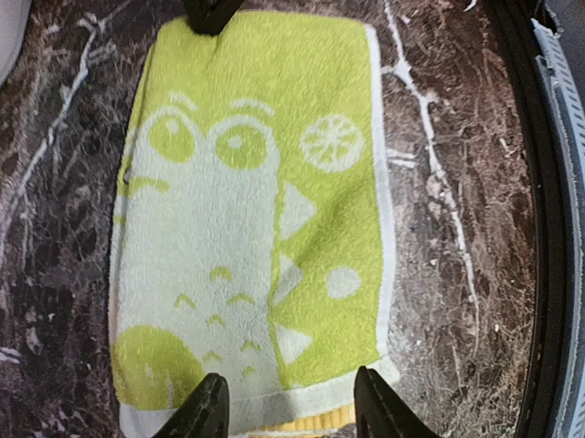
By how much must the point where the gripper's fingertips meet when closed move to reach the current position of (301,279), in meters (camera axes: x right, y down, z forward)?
(0.005, -0.027, 0.046)

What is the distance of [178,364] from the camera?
0.401 feet

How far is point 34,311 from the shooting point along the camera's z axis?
0.14 metres

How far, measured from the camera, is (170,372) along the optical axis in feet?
0.39

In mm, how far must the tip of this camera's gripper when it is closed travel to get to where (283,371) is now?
42

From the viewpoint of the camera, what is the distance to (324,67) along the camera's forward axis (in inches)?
6.10

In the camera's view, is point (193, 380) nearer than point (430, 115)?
Yes

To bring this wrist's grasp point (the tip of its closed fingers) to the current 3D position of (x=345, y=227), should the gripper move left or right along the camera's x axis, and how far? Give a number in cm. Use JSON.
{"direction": "right", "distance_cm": 2.5}

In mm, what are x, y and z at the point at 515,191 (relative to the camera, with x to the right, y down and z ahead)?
(167, -21, 184)

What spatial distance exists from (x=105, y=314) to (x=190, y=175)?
3.42 inches

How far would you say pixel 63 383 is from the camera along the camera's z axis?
0.429ft

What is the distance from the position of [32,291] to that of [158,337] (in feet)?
0.30

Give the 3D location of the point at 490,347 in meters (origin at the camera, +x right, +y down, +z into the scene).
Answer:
(0.135, 0.083, 0.163)

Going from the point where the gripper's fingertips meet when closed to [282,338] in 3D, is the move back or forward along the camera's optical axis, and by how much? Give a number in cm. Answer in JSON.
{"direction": "forward", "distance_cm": 4.3}

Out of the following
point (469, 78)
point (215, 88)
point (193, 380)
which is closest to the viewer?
point (193, 380)

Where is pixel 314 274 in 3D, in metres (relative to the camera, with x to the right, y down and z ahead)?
(0.013, 0.024, 0.138)

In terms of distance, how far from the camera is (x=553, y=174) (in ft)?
0.64

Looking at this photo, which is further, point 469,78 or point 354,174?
point 469,78

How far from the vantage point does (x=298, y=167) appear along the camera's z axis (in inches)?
5.90

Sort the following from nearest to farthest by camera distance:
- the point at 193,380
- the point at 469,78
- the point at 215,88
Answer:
the point at 193,380, the point at 215,88, the point at 469,78

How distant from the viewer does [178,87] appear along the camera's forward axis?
144 mm

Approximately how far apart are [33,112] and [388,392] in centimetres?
24.2

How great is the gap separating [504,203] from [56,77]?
0.32 metres

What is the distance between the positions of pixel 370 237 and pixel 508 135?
159 mm

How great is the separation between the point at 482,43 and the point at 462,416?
0.968 feet

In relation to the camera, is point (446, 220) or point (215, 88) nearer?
point (215, 88)

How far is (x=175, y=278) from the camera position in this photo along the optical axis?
0.13 meters
